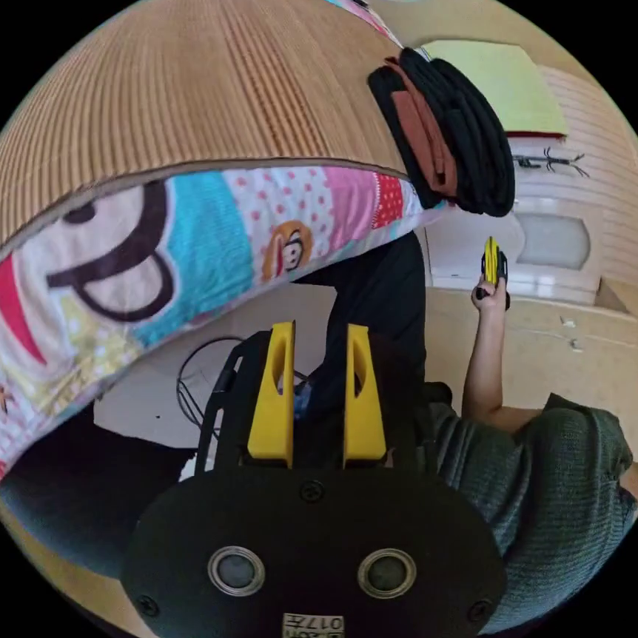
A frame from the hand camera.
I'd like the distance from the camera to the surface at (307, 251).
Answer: Around 24.9 centimeters.
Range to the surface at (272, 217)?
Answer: Around 18.9 centimeters.
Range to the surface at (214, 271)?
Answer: Around 17.2 centimeters.
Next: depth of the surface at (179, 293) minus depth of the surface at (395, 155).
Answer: Around -18.3 centimeters.
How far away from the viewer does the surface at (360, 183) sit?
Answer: Around 26.4 centimeters.
